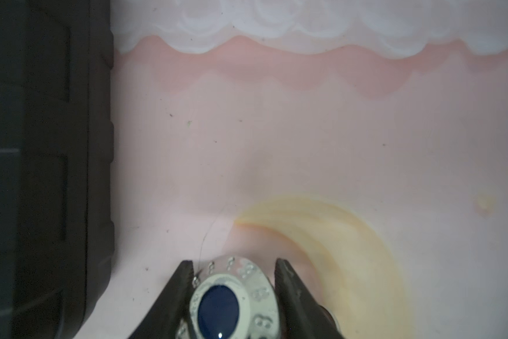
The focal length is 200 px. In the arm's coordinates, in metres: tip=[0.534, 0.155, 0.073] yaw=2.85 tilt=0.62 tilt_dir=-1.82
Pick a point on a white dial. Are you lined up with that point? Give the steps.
White dial: at (228, 303)
Where the gripper would land, going straight down: (234, 271)
Error right in the picture ≈ -0.001 m
Error up in the picture ≈ 0.000 m
Picture right, in the arm's axes = (cos(yaw), sin(yaw)) = (cos(2.85), sin(2.85)) = (-0.958, 0.287)
Picture up, in the arm's axes = (-sin(yaw), cos(yaw)) = (-0.287, -0.958)
Move = error right × picture right + error up × picture up = -0.001 × (-0.958, 0.287) + 0.000 × (-0.287, -0.958) = (0.001, 0.000) m
New position = tip + move = (0.534, 0.155) + (0.001, 0.000) = (0.535, 0.155) m
Distance to move = √(0.001² + 0.000²) = 0.001 m
Lined up (within 0.02 m)? 0.001 < 0.02, so yes
